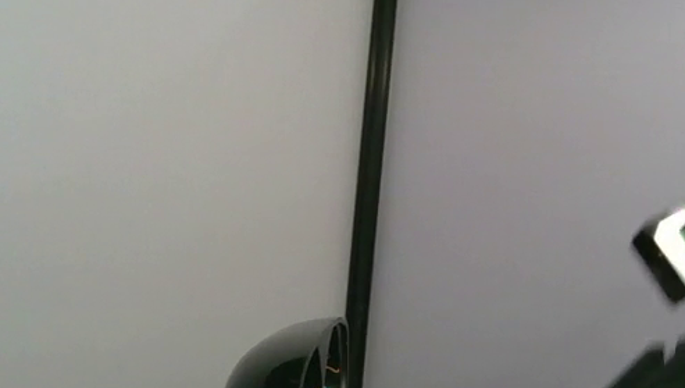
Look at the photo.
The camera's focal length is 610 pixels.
Prompt: Say the depth of the point at x=86, y=131. Measure in cm. Number only.
Response: 65.0

Prompt: Say the depth of the point at x=645, y=74. Measure in cm. Number only.
Response: 72.4

Prompt: Say the depth of the point at x=34, y=263. Measure in cm. Number only.
Response: 62.6

Prompt: Say the depth of the point at x=320, y=74. Measure in cm. Number only.
Response: 89.7

Prompt: Say the depth of the point at x=210, y=49. Measure in cm. Number only.
Response: 75.2

Prompt: Say the depth of the point at x=56, y=385. Measure in cm. Number only.
Response: 65.4

Prompt: Tell me the distance from the camera to the point at x=67, y=43. Measure in cm. Number only.
Response: 62.8

